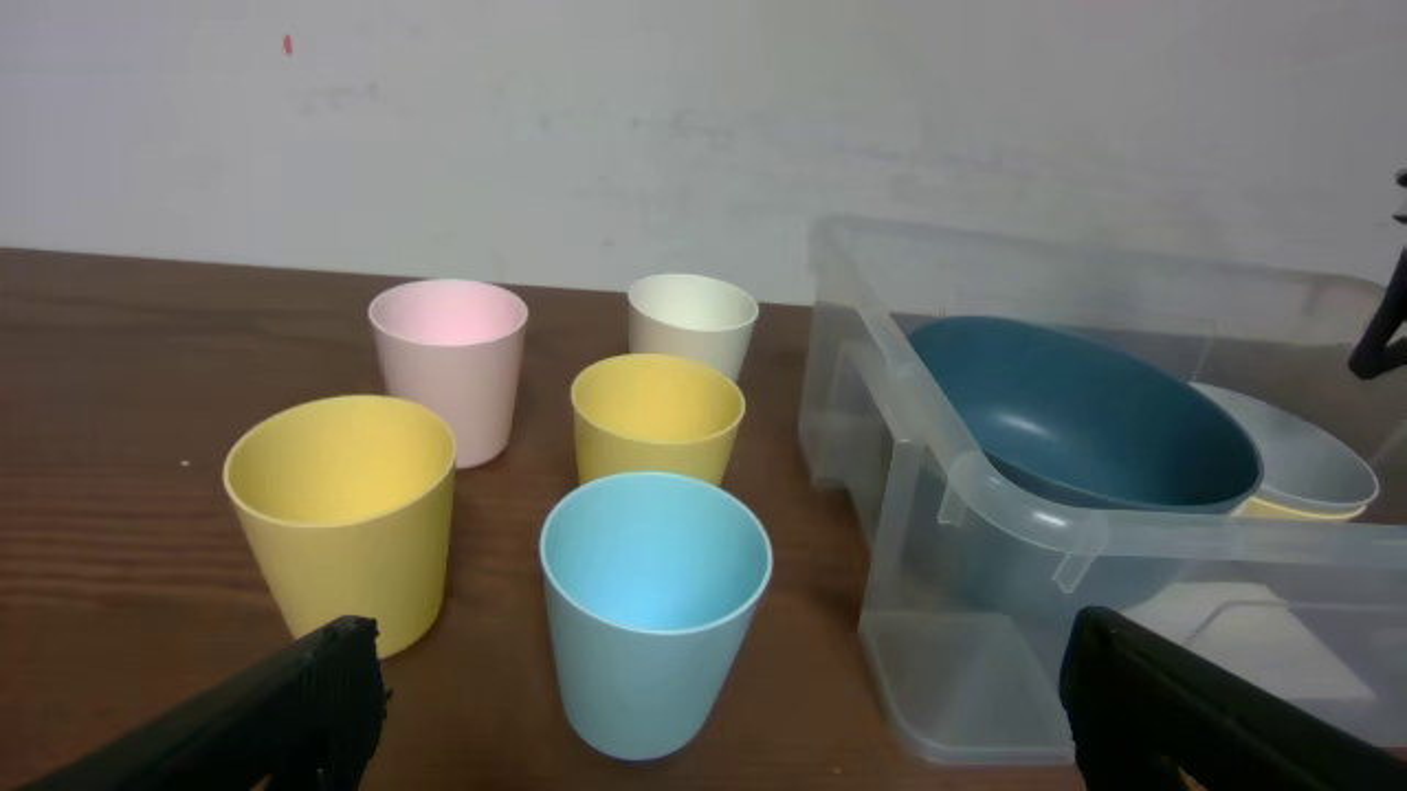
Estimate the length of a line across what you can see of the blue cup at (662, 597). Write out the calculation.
Real size: about 10.0 cm
Opposite edges: (643, 473), (685, 746)
Apparent size = sqrt((685 - 643)^2 + (746 - 473)^2) = 276 px
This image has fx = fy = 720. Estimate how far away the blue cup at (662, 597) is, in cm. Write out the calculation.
Distance from the camera = focal length * real size / apparent size = 720 * 10.0 / 276 = 26.1 cm
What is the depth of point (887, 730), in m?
0.28
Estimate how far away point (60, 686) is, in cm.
25.2
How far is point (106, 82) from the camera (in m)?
0.49
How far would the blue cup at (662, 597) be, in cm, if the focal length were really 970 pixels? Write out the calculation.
Distance from the camera = focal length * real size / apparent size = 970 * 10.0 / 276 = 35.1 cm
